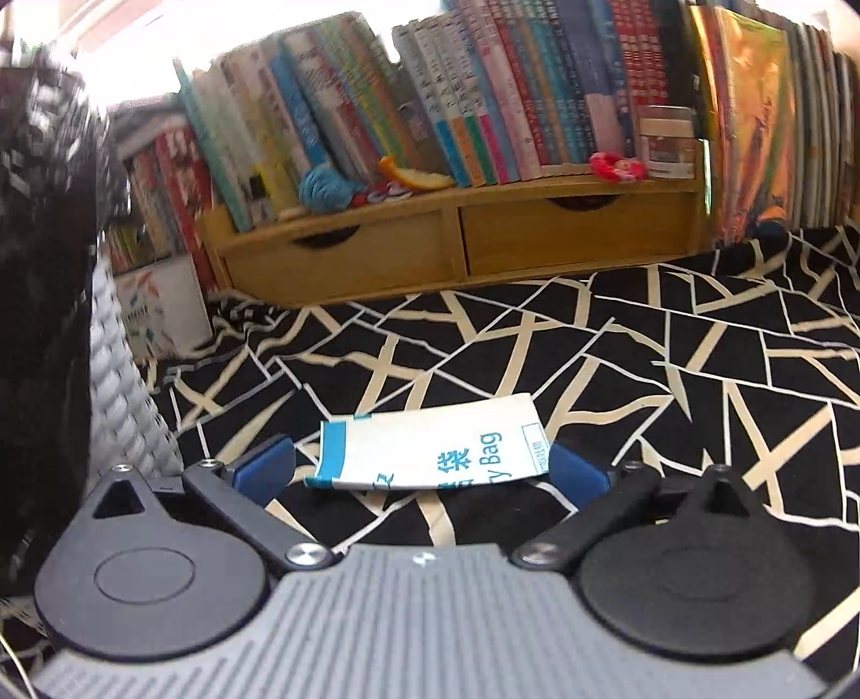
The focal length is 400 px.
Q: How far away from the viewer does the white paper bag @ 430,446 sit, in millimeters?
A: 194 mm
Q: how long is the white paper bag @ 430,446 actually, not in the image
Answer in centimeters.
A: 11.3 cm
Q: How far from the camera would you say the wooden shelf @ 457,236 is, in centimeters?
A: 34.4 cm
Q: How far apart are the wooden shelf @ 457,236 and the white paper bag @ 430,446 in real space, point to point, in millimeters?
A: 210 mm
